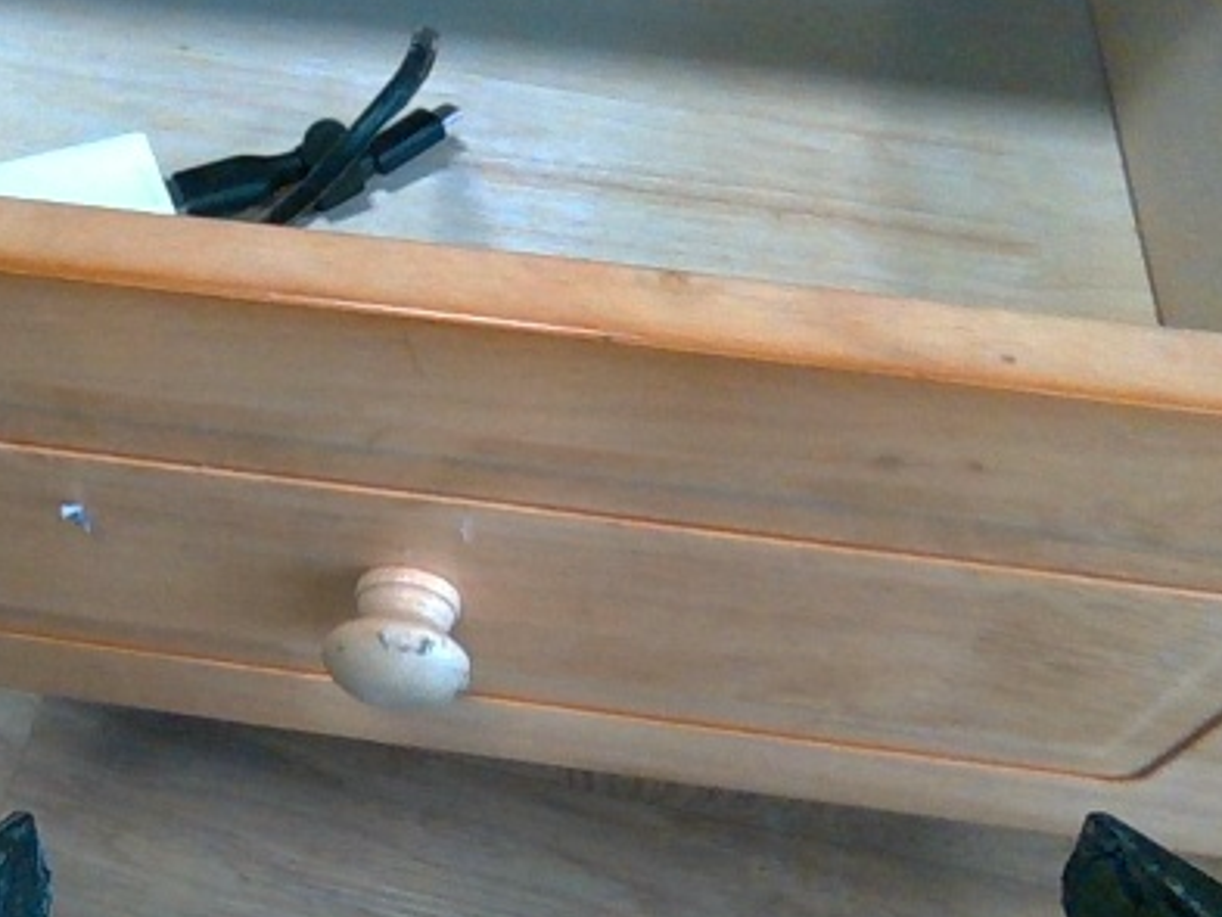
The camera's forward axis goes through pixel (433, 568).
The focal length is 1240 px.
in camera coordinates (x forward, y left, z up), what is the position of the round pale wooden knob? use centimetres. (20.4, 0.7, -1.5)
